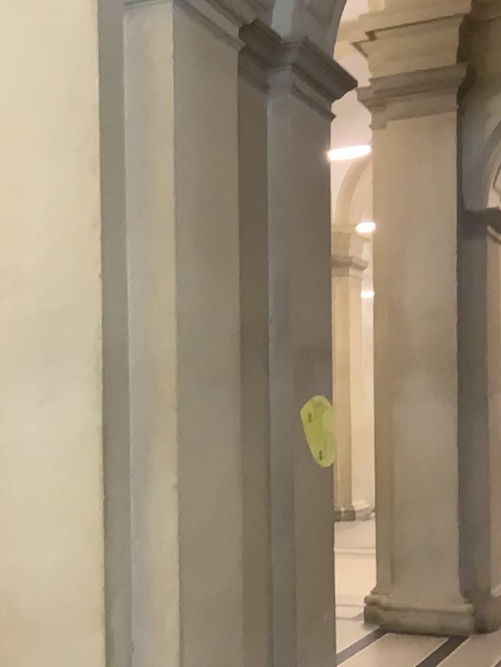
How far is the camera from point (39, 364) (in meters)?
3.56

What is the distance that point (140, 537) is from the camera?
3563 millimetres

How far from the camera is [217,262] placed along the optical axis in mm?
3931

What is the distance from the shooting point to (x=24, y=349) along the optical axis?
3591 mm

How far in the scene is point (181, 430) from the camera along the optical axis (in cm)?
372

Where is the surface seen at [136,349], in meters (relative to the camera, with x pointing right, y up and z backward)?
(-0.38, -0.05, -3.59)

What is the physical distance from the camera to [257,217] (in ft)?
14.4

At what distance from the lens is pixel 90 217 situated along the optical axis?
3520 millimetres

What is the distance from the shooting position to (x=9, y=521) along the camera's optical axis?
3.57 m

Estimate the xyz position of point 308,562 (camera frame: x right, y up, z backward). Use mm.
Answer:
(254, -995, -4643)

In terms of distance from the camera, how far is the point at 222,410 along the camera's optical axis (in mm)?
3885

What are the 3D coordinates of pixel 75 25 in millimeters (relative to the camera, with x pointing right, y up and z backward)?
(-574, 1006, -3587)
